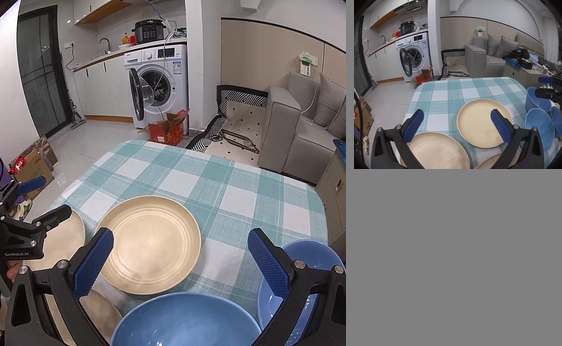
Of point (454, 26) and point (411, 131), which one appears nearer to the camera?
point (411, 131)

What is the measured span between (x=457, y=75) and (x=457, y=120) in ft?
4.30

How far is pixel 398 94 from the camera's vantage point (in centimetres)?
109.0

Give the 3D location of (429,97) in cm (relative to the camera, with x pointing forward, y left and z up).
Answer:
(37.2, 13.7, -5.5)

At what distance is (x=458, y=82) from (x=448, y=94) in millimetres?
114

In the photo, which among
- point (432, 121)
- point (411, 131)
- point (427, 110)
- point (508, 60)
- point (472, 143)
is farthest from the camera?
point (508, 60)

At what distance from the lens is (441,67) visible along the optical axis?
1544mm

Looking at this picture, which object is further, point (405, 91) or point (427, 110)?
point (405, 91)

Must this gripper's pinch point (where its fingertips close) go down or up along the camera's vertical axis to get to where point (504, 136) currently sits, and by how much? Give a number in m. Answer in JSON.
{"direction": "down", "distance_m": 0.021}

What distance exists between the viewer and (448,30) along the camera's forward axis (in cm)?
139.5

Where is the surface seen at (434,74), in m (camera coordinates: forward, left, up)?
(1.395, 0.413, 0.215)

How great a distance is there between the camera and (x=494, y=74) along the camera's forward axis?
1.19 meters

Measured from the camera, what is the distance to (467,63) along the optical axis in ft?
5.10

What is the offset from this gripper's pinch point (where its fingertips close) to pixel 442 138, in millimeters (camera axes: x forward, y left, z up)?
(66, 43, -118)

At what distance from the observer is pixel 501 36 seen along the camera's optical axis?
1.04 m

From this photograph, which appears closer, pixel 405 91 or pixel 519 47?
pixel 405 91

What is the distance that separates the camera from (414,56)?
110.9 centimetres

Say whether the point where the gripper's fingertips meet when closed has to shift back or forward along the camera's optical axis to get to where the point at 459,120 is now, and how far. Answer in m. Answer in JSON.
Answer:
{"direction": "forward", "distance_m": 0.118}

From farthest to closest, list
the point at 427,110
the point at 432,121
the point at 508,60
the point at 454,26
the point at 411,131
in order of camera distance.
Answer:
the point at 454,26 > the point at 508,60 > the point at 427,110 > the point at 432,121 > the point at 411,131

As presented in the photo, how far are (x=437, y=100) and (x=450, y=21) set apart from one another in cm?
170.5

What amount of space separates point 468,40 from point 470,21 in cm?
46.0

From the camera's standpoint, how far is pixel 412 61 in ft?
3.29

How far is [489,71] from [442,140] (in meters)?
1.17

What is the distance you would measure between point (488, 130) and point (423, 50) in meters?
1.29

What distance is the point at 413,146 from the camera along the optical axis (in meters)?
0.17

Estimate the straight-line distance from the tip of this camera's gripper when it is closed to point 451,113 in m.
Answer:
0.18

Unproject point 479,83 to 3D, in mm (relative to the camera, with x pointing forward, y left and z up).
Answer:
(465, -131, 19)
